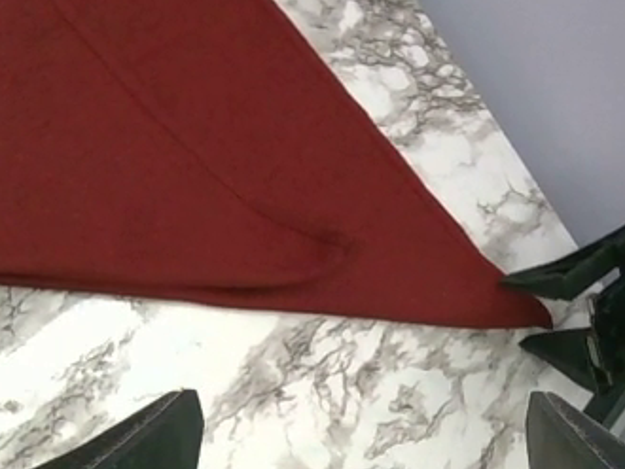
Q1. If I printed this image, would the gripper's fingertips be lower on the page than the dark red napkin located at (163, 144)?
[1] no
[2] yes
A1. 2

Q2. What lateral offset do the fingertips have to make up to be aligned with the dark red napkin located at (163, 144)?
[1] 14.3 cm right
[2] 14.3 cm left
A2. 2

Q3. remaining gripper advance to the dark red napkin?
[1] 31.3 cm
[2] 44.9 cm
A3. 1

